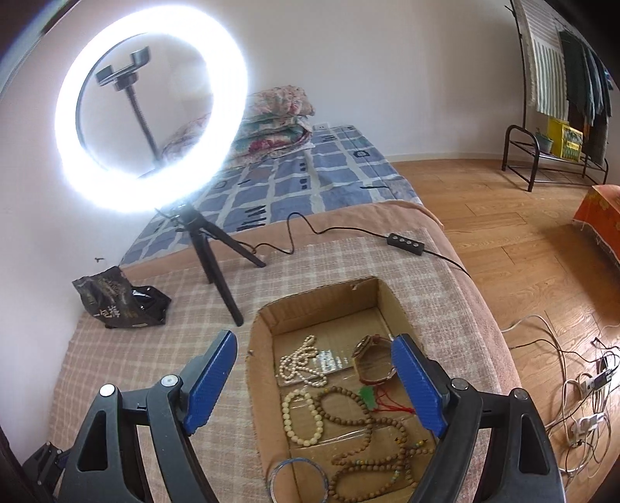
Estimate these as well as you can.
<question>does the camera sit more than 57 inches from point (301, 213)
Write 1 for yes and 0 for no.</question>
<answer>0</answer>
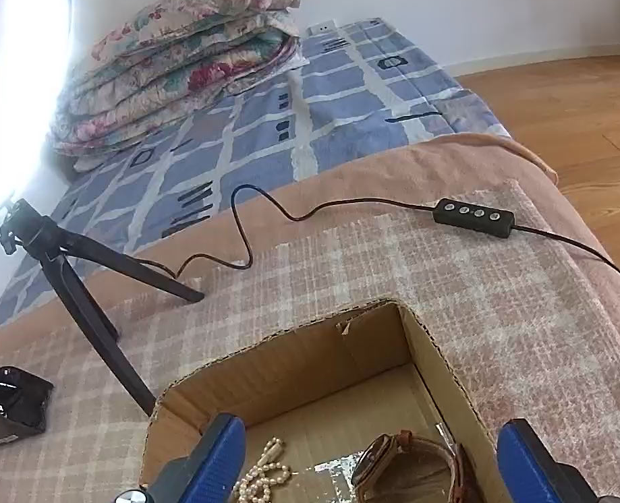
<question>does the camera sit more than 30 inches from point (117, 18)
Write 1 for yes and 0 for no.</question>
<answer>1</answer>
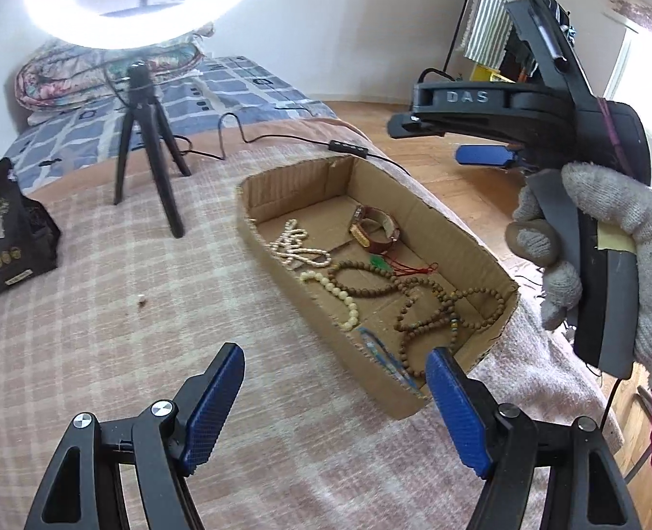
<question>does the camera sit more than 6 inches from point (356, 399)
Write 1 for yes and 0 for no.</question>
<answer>1</answer>
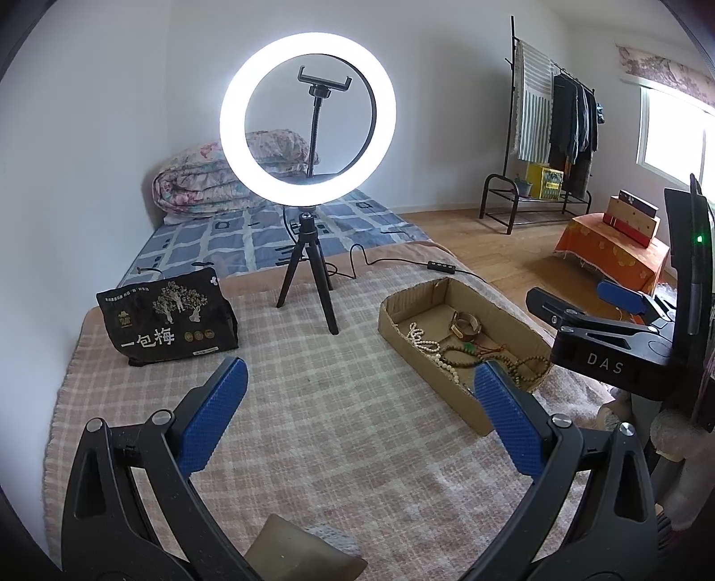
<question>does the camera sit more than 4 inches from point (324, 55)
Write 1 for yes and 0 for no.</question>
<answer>1</answer>
